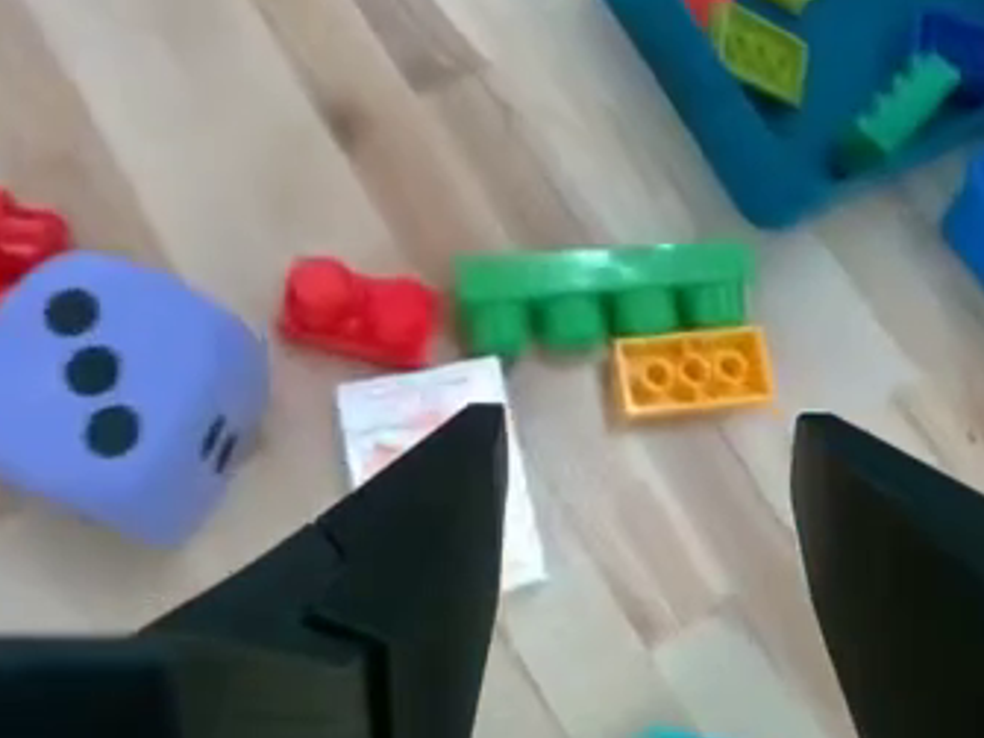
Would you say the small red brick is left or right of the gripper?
left
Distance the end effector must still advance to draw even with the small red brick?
about 251 mm
